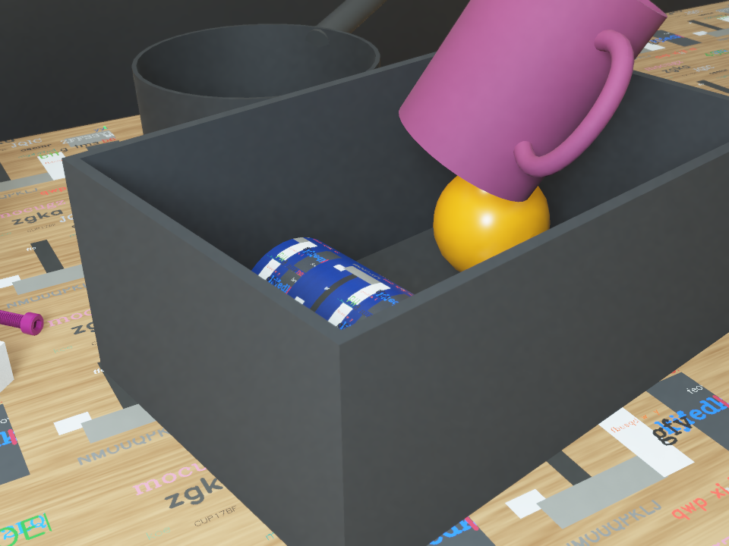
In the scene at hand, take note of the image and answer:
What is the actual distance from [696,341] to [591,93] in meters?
0.143

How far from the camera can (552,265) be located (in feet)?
1.166

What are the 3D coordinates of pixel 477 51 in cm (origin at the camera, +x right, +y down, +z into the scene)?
(5.5, -10.8, 44.3)

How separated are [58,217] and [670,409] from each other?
42.0 centimetres

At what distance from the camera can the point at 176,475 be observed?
0.411 metres

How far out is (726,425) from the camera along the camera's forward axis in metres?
0.437

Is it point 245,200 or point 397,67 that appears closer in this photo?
point 245,200

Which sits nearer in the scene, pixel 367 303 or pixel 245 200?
pixel 367 303

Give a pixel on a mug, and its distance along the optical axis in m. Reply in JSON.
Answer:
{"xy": [525, 87], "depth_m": 0.437}

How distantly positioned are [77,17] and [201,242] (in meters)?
0.758

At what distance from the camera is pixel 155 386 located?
0.428 metres

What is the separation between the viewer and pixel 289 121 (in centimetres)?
49.3

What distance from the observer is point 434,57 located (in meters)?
0.474

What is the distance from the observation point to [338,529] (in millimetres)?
334

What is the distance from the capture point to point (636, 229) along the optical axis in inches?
15.33

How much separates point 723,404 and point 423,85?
21.9cm

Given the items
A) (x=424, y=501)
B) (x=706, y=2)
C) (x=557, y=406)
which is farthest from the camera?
(x=706, y=2)

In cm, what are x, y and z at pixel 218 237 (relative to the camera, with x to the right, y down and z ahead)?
(-7.9, -1.9, 49.1)
